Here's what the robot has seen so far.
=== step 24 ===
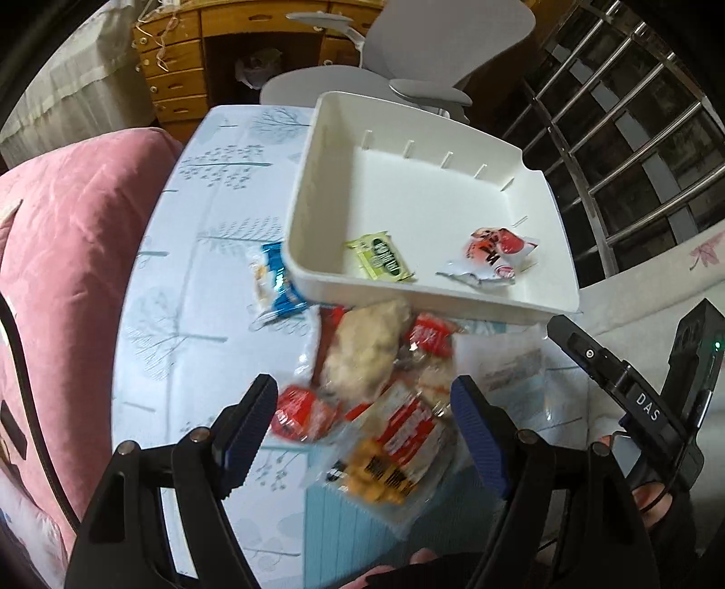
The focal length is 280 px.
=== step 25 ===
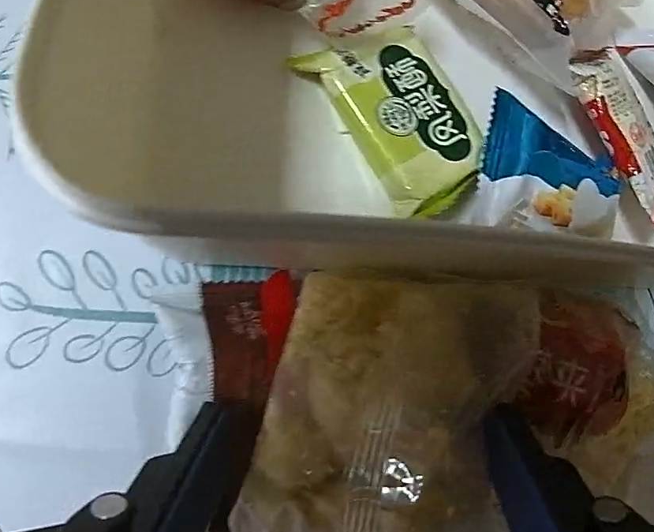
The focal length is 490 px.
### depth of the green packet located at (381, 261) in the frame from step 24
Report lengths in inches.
about 11.1 inches

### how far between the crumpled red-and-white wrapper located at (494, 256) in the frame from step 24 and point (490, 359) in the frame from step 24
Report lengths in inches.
about 4.3 inches

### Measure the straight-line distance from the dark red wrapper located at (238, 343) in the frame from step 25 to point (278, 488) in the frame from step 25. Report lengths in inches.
about 1.6 inches

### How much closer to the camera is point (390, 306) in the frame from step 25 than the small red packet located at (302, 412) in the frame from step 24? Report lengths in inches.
3.6 inches

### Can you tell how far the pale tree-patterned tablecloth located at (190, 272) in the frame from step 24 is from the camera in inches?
about 10.1 inches

